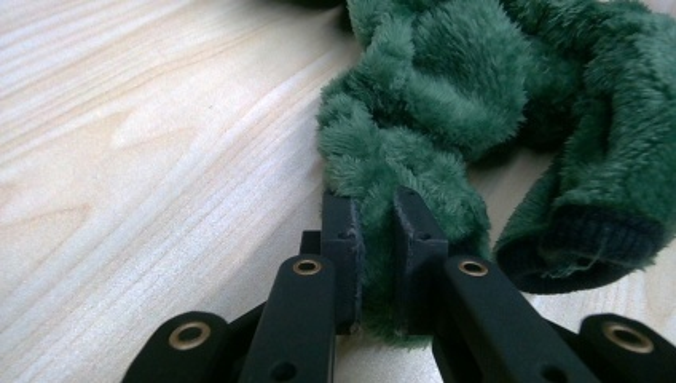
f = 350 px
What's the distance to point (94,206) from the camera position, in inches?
Point (94,206) sits 4.2 inches from the camera.

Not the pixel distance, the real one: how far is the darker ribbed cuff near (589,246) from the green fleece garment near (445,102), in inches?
The green fleece garment near (445,102) lies at a distance from the darker ribbed cuff near (589,246) of about 1.9 inches.

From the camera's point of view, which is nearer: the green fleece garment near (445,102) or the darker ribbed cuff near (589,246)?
Between the darker ribbed cuff near (589,246) and the green fleece garment near (445,102), the nearer to the camera turns out to be the darker ribbed cuff.

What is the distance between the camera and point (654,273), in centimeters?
Looking through the camera, point (654,273) is about 12.9 centimeters away.

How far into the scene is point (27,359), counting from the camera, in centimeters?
The distance between the lens and point (27,359) is 8.6 centimeters.

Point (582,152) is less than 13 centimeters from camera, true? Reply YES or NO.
YES

